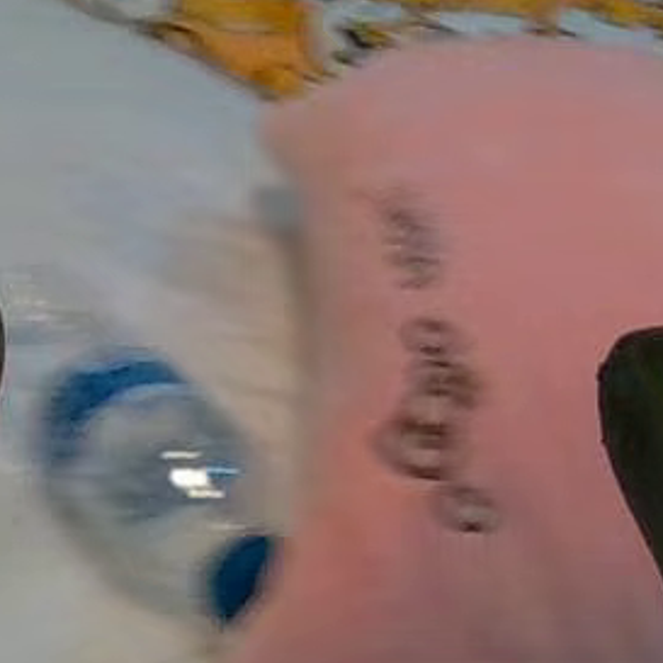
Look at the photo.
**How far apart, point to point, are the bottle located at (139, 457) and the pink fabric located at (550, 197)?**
157mm

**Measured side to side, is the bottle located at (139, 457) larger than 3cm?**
yep

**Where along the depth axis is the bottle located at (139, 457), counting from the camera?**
326mm

